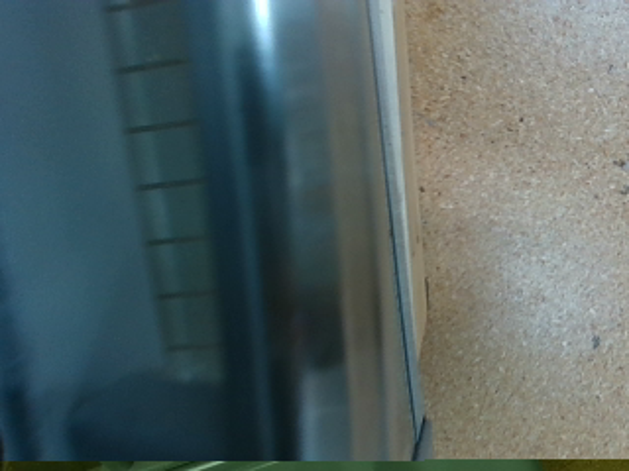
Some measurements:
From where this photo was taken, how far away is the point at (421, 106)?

11.7 inches

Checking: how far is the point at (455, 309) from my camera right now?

12.4 inches

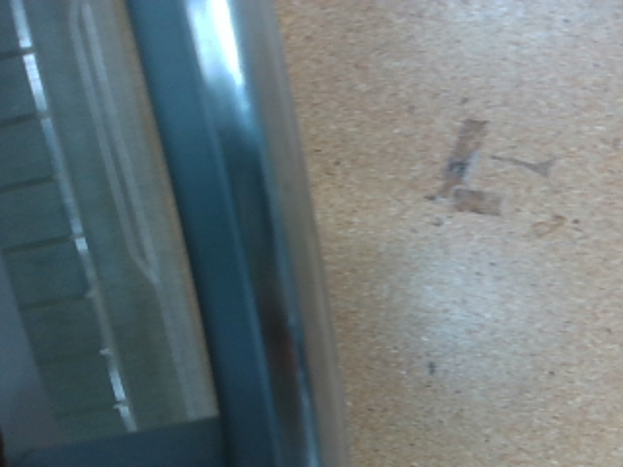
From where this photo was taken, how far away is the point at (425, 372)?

12.2 inches

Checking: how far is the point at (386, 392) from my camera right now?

12.4 inches

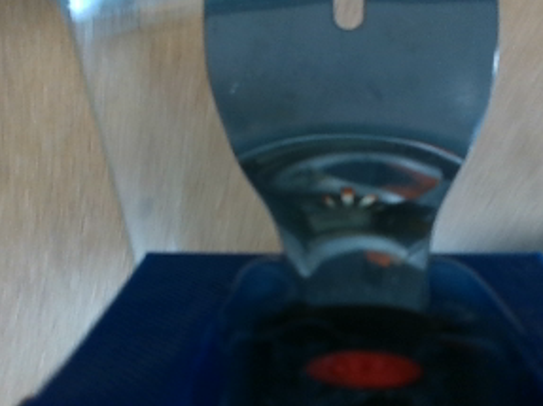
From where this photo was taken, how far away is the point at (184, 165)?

10.8 inches

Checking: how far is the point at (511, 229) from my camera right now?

10.7 inches

